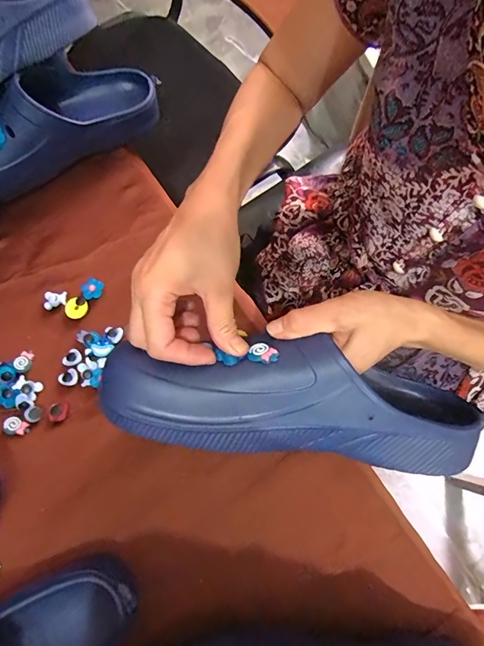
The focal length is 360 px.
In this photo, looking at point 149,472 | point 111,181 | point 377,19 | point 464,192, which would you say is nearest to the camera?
point 464,192

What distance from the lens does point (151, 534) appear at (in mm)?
351

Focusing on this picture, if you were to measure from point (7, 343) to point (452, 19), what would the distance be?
1.560 feet

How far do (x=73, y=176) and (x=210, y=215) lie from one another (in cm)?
32.6

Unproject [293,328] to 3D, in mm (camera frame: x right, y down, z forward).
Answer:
(38, 4, 265)

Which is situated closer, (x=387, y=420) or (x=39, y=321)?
(x=387, y=420)

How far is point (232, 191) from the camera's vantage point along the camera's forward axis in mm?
250

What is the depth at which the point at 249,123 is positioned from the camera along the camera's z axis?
0.306 metres

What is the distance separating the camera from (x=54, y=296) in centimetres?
41.0

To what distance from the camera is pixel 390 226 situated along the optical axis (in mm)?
324

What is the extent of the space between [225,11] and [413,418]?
189.4 cm

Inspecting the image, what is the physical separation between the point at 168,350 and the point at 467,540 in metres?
1.081

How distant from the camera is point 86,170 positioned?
469mm

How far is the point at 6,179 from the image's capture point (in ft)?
1.430

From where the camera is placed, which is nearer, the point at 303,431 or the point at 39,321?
the point at 303,431

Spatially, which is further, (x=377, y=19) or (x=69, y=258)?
(x=69, y=258)

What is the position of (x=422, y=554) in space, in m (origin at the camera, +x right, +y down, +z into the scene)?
(0.168, 0.214, 0.334)

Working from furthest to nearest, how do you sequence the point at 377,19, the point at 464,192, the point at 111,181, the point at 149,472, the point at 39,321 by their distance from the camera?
the point at 111,181 > the point at 39,321 > the point at 149,472 > the point at 377,19 > the point at 464,192

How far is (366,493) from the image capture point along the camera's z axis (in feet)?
1.170

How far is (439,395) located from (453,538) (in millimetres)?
835

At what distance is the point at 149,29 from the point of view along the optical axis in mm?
813

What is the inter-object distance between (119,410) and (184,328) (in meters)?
0.075

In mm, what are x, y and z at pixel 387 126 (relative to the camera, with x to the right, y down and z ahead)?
(105, -142, 260)
